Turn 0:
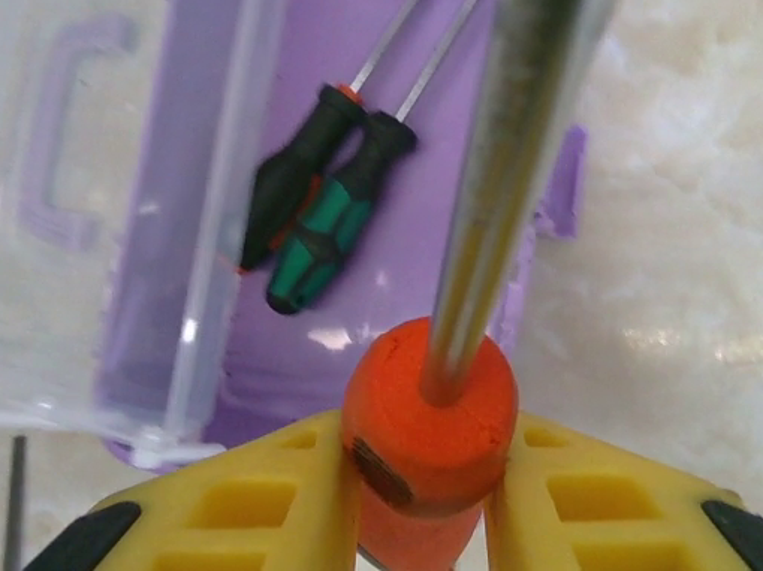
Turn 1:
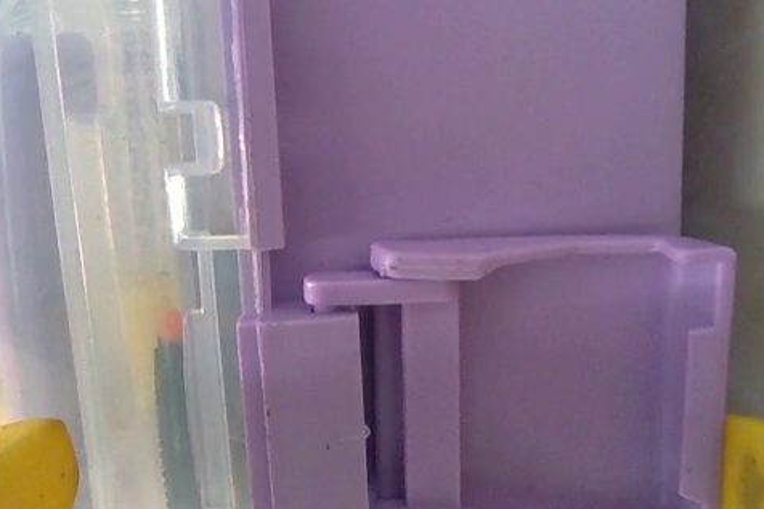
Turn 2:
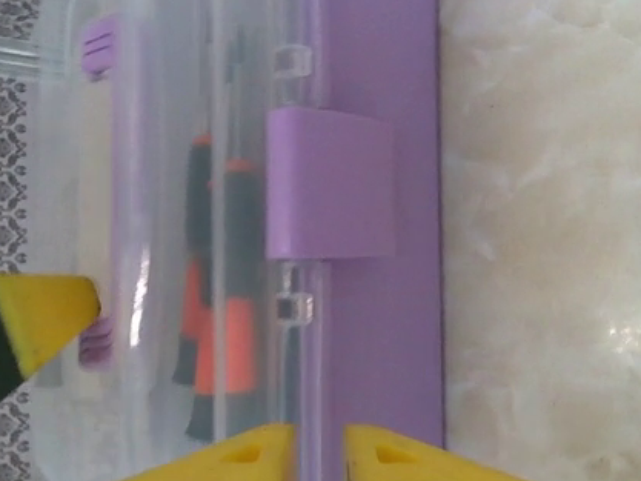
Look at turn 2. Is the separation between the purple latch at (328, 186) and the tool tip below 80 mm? no
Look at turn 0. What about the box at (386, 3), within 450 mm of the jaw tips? yes
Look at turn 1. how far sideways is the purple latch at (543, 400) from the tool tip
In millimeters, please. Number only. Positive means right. +22
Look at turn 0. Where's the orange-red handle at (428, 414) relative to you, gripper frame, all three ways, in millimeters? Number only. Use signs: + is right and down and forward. (+1, -19, -14)
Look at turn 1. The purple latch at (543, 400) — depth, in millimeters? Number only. 89
